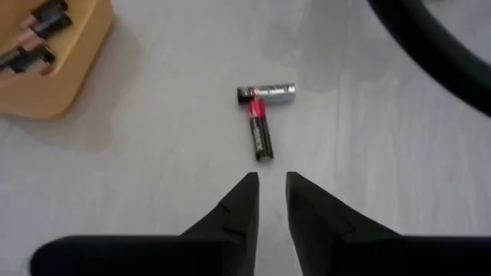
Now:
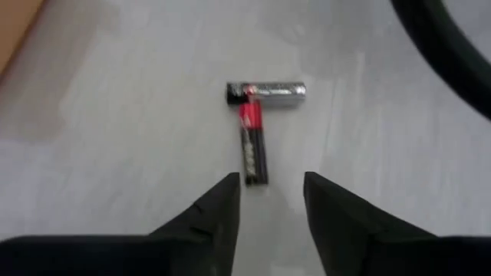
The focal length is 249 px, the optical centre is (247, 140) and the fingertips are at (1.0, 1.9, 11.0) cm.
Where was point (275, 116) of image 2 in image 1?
[274, 110]
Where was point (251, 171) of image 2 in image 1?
[259, 147]
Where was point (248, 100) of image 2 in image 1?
[254, 99]
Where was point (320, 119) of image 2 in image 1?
[308, 110]
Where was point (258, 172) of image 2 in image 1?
[264, 147]
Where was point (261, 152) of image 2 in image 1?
[266, 134]
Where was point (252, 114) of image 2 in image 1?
[257, 108]
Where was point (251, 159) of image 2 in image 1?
[259, 139]
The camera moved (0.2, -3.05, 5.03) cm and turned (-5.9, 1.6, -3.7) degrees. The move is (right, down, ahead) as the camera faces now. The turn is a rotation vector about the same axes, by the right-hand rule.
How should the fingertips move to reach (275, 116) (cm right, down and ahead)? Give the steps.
In image 1: (274, 110)
Lens distortion: small
Without the rotation = (274, 110) rotated by (5.9, -1.6, 3.7) degrees = (270, 85)
Disparity in y = 85 - 116 = -31 px
Pixels from centre = 85 - 140 = -55 px
Depth = (focal length * move down - pixels from centre * move ahead) / disparity = (249 * (-3.05) - (-55) * 5.03) / (-31) = (-759.45 - (-276.65)) / (-31) = -482.8 / (-31) = 15.6 cm
Right of the camera = (x - centre x) * depth / focal length = (275 - 247) * 15.6 / 249 = 1.8 cm
Down from the camera = (y - centre y) * depth / focal length = (116 - 140) * 15.6 / 249 = -1.5 cm
Offset = (right, down, depth) - fingertips = (1.8, -1.5, 15.6) - (1.0, 1.9, 11.0) = (0.8, -3.4, 4.6) cm
Would the fingertips close on that exact spot? no
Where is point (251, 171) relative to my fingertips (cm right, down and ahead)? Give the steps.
In image 1: (259, 147)
Lens distortion: small
Without the rotation = (259, 147) rotated by (5.9, -1.6, 3.7) degrees = (252, 122)
Disparity in y = 122 - 171 = -49 px
Pixels from centre = 122 - 140 = -18 px
Depth = (focal length * move down - pixels from centre * move ahead) / disparity = (249 * (-3.05) - (-18) * 5.03) / (-49) = (-759.45 - (-90.54)) / (-49) = -668.91 / (-49) = 13.7 cm
Right of the camera = (x - centre x) * depth / focal length = (251 - 247) * 13.7 / 249 = 0.2 cm
Down from the camera = (y - centre y) * depth / focal length = (171 - 140) * 13.7 / 249 = 1.7 cm
Offset = (right, down, depth) - fingertips = (0.2, 1.7, 13.7) - (1.0, 1.9, 11.0) = (-0.8, -0.2, 2.7) cm
Would the fingertips close on that exact spot? no
